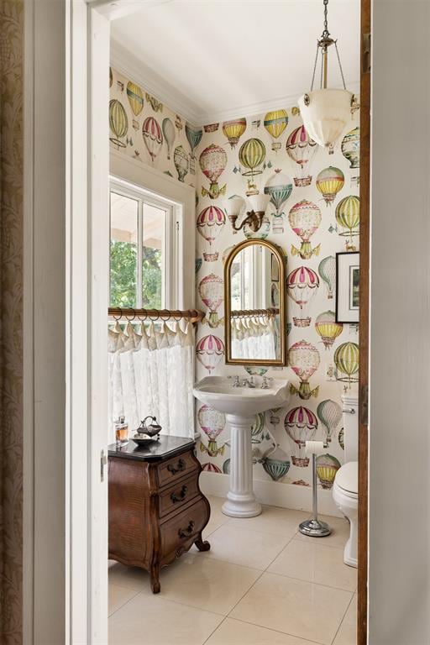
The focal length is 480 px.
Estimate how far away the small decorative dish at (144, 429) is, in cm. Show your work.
Opposite edges: (155, 416), (141, 447)
Actual span: about 18.1 cm
Span in the image = sqrt((155 - 141)^2 + (447 - 416)^2) = 34 px
Depth = focal length * actual span / span in the image = 480 * 18.1 / 34 = 255.5 cm
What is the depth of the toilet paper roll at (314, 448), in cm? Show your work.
Opposite edges: (304, 448), (324, 448)
Actual span: about 12.3 cm
Span in the image = 324 - 304 = 20 px
Depth = focal length * actual span / span in the image = 480 * 12.3 / 20 = 295.2 cm
